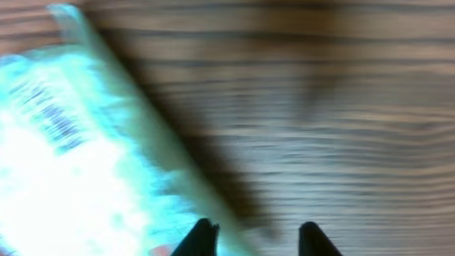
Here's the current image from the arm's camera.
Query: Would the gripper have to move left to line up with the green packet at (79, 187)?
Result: Yes.
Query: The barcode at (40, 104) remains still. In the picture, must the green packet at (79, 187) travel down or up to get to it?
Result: up
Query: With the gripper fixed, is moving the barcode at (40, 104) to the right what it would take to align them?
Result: Yes.
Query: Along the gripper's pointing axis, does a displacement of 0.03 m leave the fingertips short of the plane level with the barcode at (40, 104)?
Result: No.
